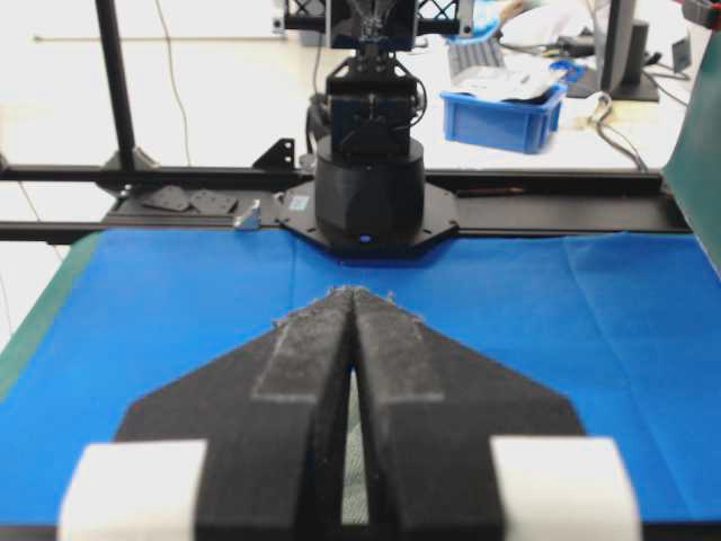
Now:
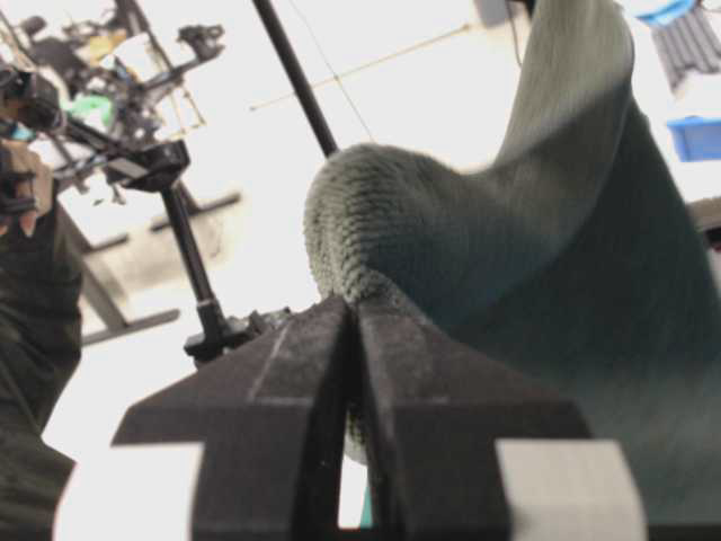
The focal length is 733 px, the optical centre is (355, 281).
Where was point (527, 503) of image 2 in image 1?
on the gripper
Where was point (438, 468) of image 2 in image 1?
on the gripper
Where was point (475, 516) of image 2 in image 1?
on the gripper
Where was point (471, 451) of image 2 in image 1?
on the gripper
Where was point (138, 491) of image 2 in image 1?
on the gripper
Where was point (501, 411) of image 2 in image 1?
on the gripper
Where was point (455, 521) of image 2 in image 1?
on the gripper
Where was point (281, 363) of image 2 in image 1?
on the gripper
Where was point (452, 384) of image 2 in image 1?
on the gripper
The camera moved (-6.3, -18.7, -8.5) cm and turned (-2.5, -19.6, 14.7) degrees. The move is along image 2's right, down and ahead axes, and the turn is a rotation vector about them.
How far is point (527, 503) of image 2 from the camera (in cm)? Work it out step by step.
In image 1: it moves with the camera, so can't triangulate
Depth ≈ 7.7 cm
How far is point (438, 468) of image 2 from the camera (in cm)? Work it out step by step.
In image 1: it moves with the camera, so can't triangulate
Depth ≈ 7.9 cm
